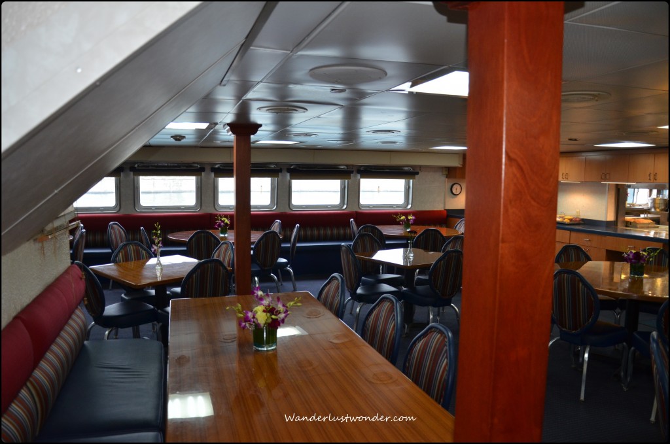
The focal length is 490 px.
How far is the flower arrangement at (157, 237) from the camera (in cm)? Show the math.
Opposite edges: (156, 222), (158, 257)
Physical size: about 37.0 cm
Size in pixels = sqrt((158 - 156)^2 + (257 - 222)^2) = 35 px
Depth = focal length * physical size / size in pixels = 490 * 37.0 / 35 = 518.0 cm
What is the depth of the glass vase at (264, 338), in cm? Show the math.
Opposite edges: (252, 338), (277, 338)
Physical size: about 13.3 cm
Size in pixels = 277 - 252 = 25 px
Depth = focal length * physical size / size in pixels = 490 * 13.3 / 25 = 260.7 cm
